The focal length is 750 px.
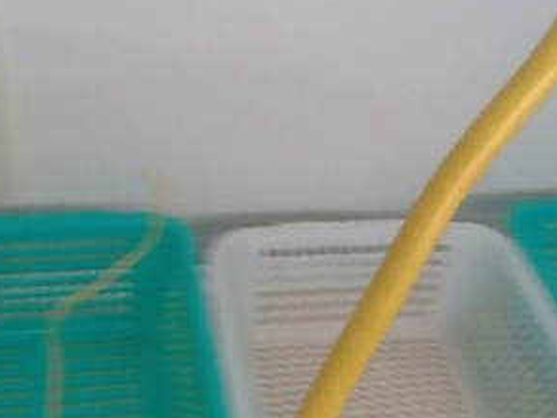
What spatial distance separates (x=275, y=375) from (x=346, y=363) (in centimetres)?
57.7

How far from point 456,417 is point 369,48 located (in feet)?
1.05

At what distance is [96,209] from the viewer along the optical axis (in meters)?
0.73

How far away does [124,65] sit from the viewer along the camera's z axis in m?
0.63

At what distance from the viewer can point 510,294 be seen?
24.47 inches

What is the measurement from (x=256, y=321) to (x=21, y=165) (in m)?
0.26

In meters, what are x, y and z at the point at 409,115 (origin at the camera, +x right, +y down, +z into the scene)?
(0.120, -0.085, 0.720)

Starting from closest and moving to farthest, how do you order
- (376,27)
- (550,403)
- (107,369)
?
(550,403) < (107,369) < (376,27)

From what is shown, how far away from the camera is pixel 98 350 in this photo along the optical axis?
0.62 metres

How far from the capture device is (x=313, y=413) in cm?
6.5

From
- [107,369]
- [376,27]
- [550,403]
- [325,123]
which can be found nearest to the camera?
[550,403]

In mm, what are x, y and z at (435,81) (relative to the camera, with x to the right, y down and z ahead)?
(139, -112, 697)

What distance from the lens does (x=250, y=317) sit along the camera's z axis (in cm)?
64.7

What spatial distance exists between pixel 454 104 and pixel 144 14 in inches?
11.80

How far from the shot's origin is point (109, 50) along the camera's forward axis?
0.62 metres

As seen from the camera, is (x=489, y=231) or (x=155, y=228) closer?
(x=155, y=228)

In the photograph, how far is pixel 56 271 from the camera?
0.60 meters

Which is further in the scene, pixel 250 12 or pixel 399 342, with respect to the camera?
pixel 399 342

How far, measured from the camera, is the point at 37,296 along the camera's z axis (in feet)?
2.01

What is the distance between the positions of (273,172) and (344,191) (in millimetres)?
81

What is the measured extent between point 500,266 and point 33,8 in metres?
0.43

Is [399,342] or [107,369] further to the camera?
[399,342]

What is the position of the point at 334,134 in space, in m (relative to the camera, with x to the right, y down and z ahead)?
(0.051, -0.068, 0.721)
